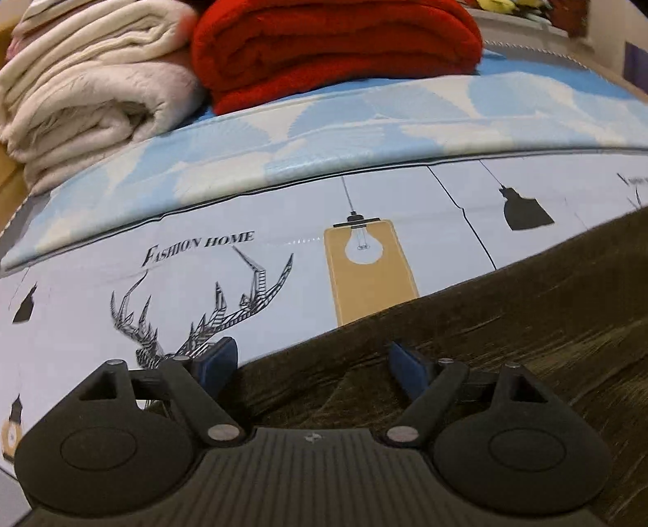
<question>what is distance of the spot at pixel (117,60) to the camera
No need to be exact.</question>
<answer>391 mm</answer>
<question>Find the distance between the spot at pixel (185,382) and the camera. No need to be exact.</question>
<answer>82 mm</answer>
<question>What depth does the camera see the spot at pixel (192,216) at? No need to be exact.</question>
<answer>303 mm</answer>
<question>Not the pixel distance, the real one: how far is the spot at pixel (162,282) from the spot at pixel (117,60)? No need to be exact.</question>
<answer>499 mm</answer>
<question>how far away is the spot at pixel (372,217) from the camera in this shot
No need to be exact.</question>
<answer>262 mm</answer>
<question>What distance separates the spot at pixel (162,282) from the camera? No need to be exact.</question>
<answer>245 mm</answer>
<question>Of the spot at pixel (507,119) and the spot at pixel (305,196), which sits deeper in the scene?</question>
<answer>the spot at pixel (507,119)</answer>
<question>What's the spatial distance between the spot at pixel (185,382) and the spot at pixel (192,216)? No need to be exact.</question>
<answer>256 mm</answer>
